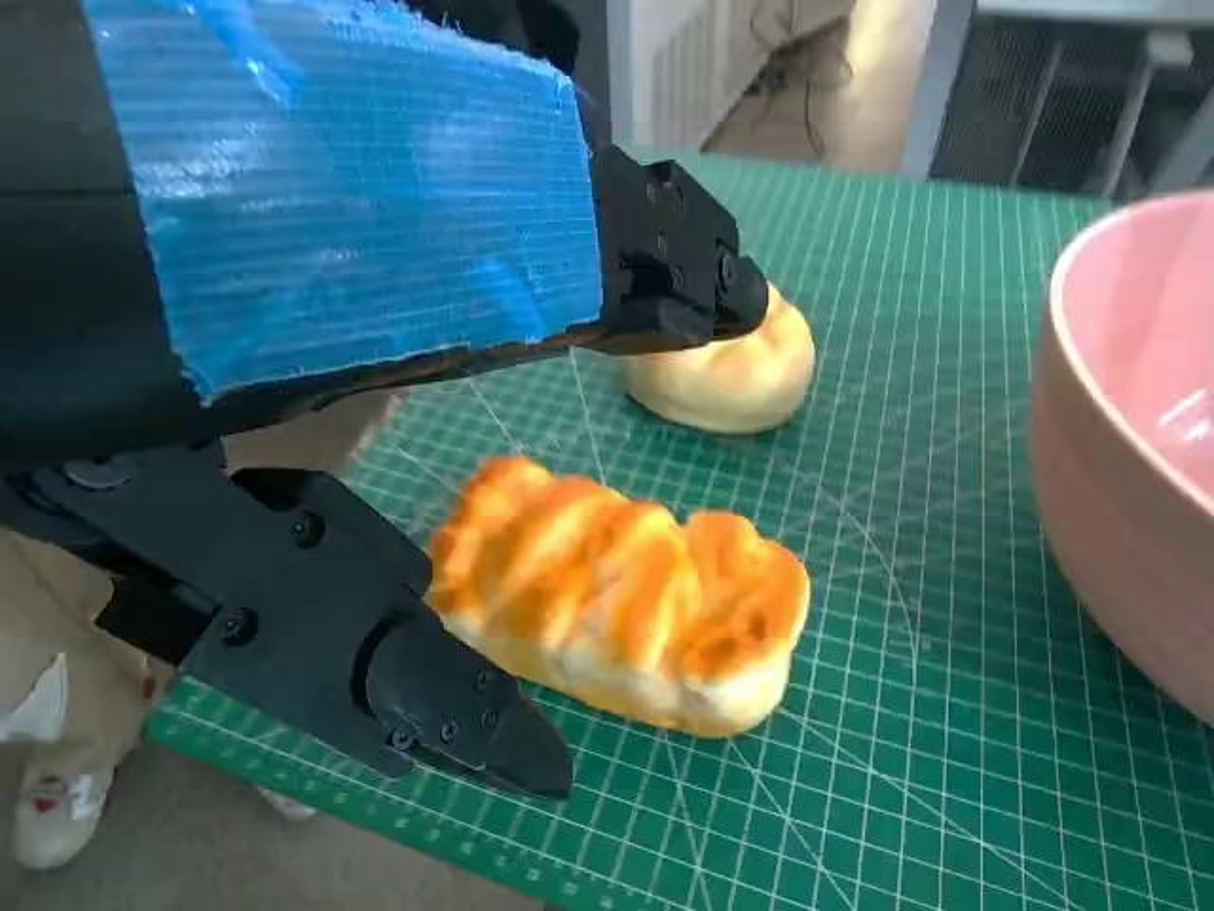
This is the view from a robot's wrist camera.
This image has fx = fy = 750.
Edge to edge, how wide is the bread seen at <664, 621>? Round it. 6 centimeters
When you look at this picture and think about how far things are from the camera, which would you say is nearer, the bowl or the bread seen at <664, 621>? The bread
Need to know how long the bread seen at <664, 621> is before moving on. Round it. 10 centimeters
